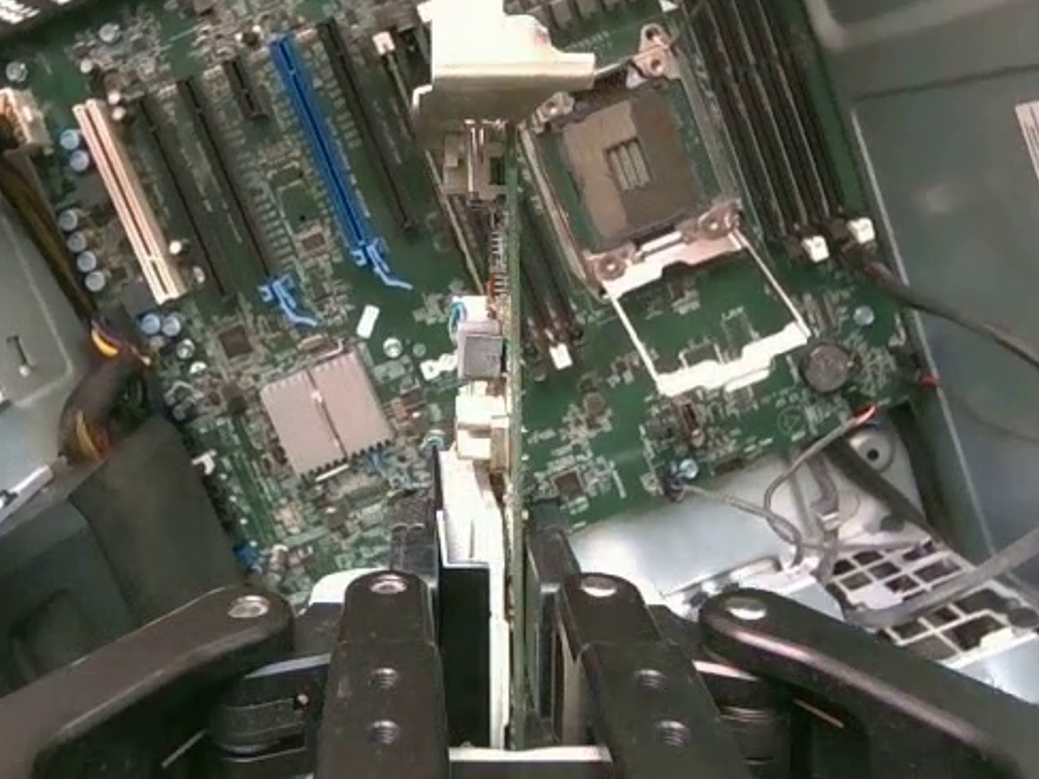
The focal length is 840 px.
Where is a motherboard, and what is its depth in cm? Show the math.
Position in the image: (254, 203)
Opposite edges: (140, 336), (815, 50)
Span in the image = √((815 - 140)² + (336 - 50)²) = 733 px
Physical span ≈ 30.6 cm
Distance from the camera = focal length · physical span / span in the image = 840 · 30.6 / 733 = 35.1 cm
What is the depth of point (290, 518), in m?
0.367
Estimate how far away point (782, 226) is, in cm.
35.6
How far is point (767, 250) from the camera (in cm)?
35.9
